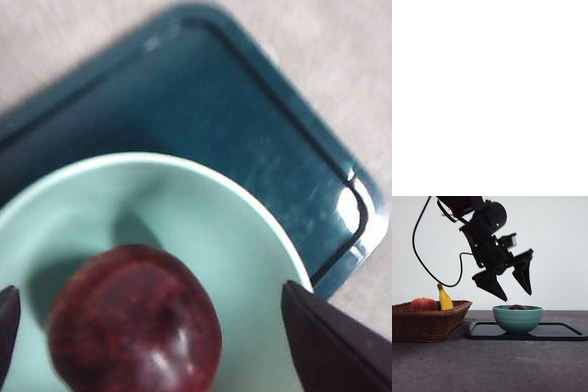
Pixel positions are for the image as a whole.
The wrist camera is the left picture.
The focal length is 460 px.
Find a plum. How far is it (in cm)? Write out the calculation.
Location: (133, 335)
Endpoints: (70, 386), (201, 287)
Apparent size = √((201 - 70)² + (386 - 287)²) = 164 px
Physical size ≈ 5.6 cm
Depth = focal length · physical size / apparent size = 460 · 5.6 / 164 = 15.7 cm
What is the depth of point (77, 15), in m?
0.24
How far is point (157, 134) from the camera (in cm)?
23.2
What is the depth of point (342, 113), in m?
0.26
